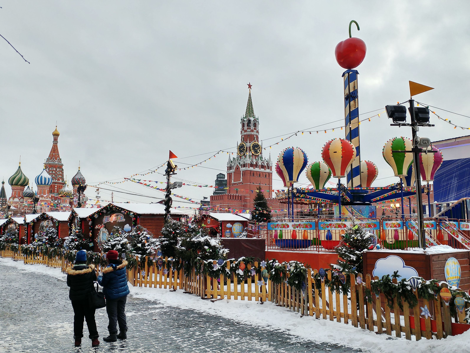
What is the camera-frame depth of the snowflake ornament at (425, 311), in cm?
610.2
